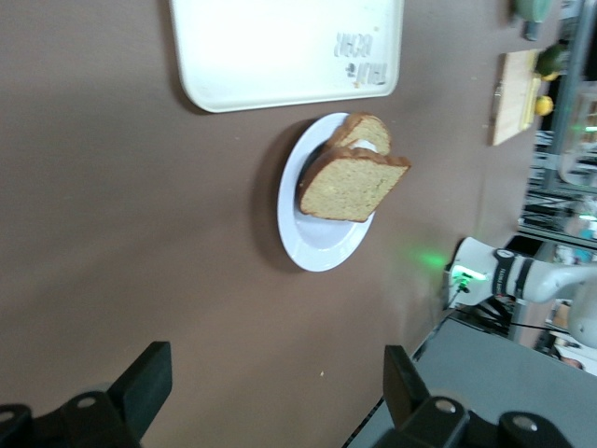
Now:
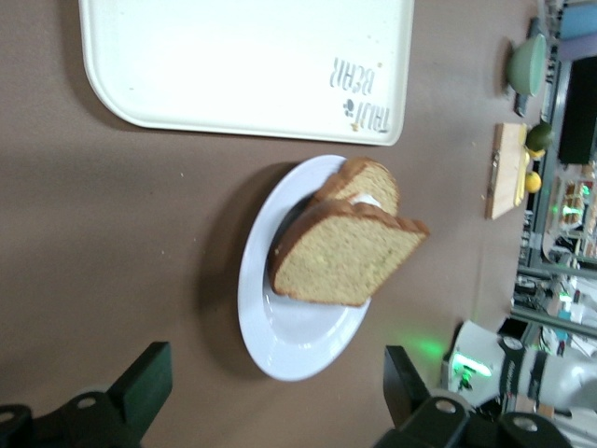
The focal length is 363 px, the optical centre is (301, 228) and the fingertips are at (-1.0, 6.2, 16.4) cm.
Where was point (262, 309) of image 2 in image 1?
[294, 224]
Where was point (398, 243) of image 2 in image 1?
[387, 174]
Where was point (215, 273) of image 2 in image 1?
[262, 201]
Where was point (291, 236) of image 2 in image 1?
[310, 174]
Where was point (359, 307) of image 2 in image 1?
[363, 222]
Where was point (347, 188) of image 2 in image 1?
[349, 136]
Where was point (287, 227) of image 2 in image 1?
[308, 167]
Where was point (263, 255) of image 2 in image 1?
[292, 187]
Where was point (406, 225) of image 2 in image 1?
[392, 161]
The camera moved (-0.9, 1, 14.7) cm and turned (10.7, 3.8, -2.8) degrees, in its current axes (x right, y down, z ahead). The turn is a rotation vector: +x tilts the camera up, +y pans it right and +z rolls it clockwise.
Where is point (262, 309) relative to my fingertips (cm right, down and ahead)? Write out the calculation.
Same point in image 1: (294, 224)
Lens distortion: small, but the point shifts too little to triangulate reliably
Depth by eye ≈ 30.5 cm
Right of the camera = (x − centre x) × depth / focal length = (262 − 301) × 30.5 / 363 = -3.3 cm
Down from the camera = (y − centre y) × depth / focal length = (309 − 228) × 30.5 / 363 = 6.8 cm
From the fingertips = (right, down, depth) − fingertips = (-3.3, 6.8, 30.5) − (-1.0, 6.2, 16.4) = (-2.3, 0.6, 14.1) cm
If I closed now, would that point be between the fingertips? no
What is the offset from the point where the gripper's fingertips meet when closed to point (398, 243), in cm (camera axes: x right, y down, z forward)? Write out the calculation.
Same point in image 1: (387, 174)
Lens distortion: small
Without the rotation = (387, 174) rotated by (-10.7, -3.8, 2.8) degrees = (362, 246)
Parallax in x = 362 − 398 = -36 px
Pixels from centre = 362 − 301 = 61 px
Depth = (focal length × move right − pixels from centre × move ahead) / parallax = (363 × (-0.9) − 61 × 14.7) / (-36) = (-326.7 − 896.7) / (-36) = -1223.4 / (-36) = 34.0 cm
Right of the camera = (x − centre x) × depth / focal length = (398 − 301) × 34.0 / 363 = 9.1 cm
Down from the camera = (y − centre y) × depth / focal length = (243 − 228) × 34.0 / 363 = 1.4 cm
From the fingertips = (right, down, depth) − fingertips = (9.1, 1.4, 34.0) − (-1.0, 6.2, 16.4) = (10.1, -4.8, 17.6) cm
If I closed now, would that point be between the fingertips? no
